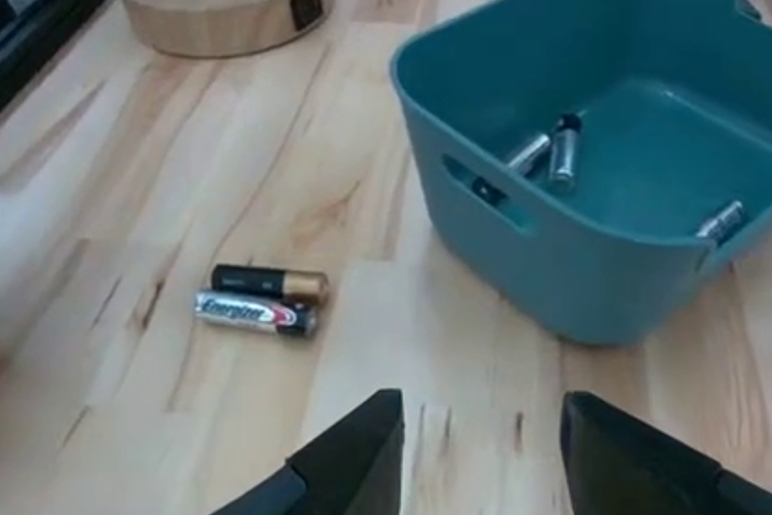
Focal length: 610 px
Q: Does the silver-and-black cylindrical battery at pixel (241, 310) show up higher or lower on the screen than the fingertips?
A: The silver-and-black cylindrical battery at pixel (241, 310) is higher in the image.
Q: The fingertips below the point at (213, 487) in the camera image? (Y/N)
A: N.
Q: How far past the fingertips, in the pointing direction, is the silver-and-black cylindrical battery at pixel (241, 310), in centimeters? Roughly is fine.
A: Something like 13 cm.
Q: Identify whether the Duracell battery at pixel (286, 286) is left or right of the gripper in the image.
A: left
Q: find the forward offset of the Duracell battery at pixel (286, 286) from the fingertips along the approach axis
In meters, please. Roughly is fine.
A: Looks like 0.14 m.
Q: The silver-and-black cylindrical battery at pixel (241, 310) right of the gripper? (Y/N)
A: N
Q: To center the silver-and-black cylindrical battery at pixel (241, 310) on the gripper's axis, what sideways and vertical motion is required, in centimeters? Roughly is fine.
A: Go 9 cm to the left and 3 cm down.
